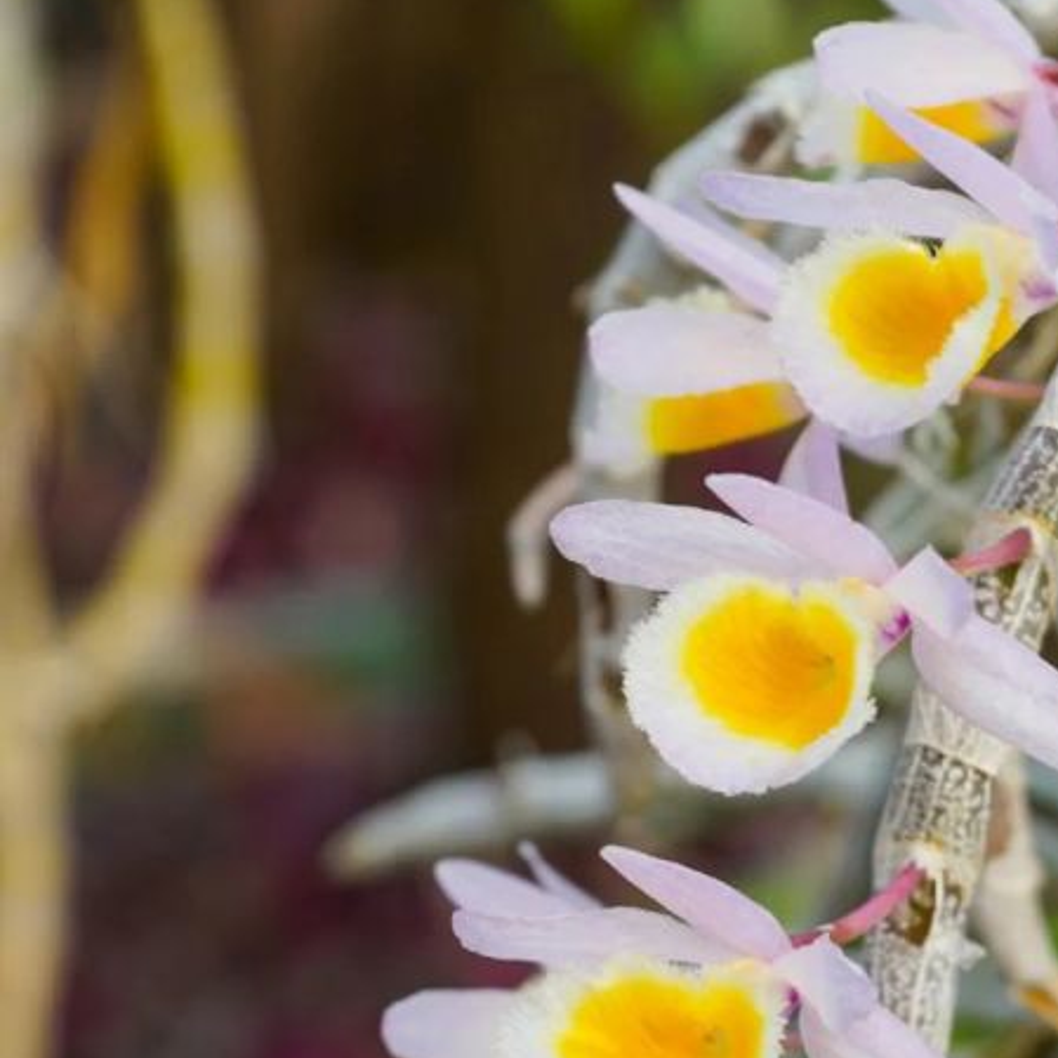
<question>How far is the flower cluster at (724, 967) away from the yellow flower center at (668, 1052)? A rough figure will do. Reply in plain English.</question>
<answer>They're about 1 cm apart.</answer>
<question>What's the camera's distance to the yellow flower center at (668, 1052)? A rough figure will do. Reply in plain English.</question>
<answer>It's about 36 cm away.</answer>
